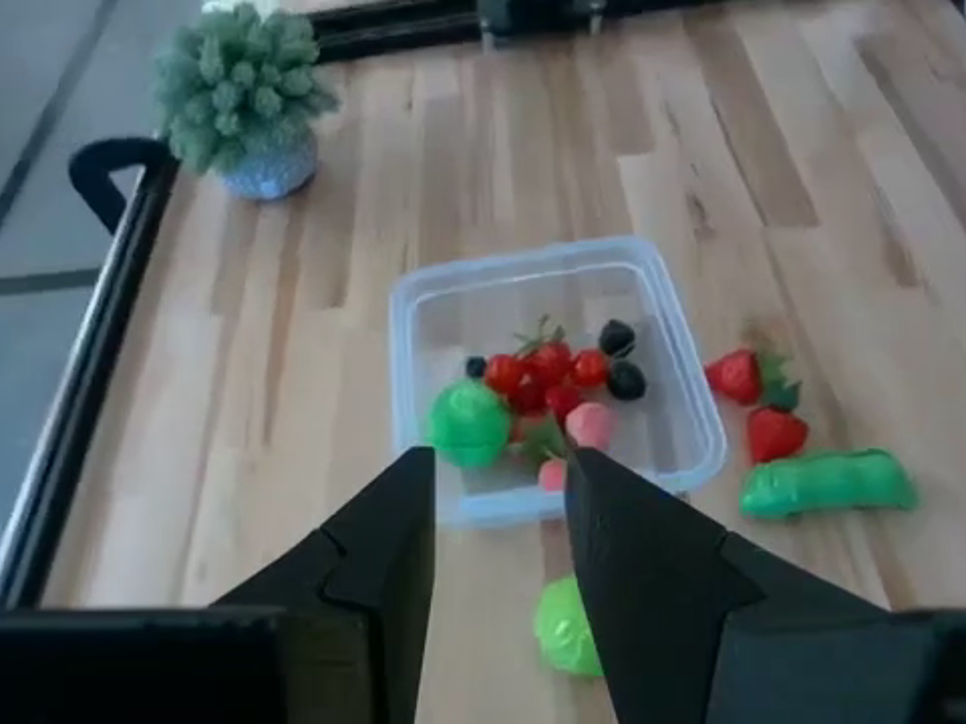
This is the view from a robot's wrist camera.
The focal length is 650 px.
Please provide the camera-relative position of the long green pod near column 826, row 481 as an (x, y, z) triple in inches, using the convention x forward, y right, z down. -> 13.8, 7.9, 2.4
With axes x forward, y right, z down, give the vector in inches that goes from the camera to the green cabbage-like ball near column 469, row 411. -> 15.1, 0.4, 1.0
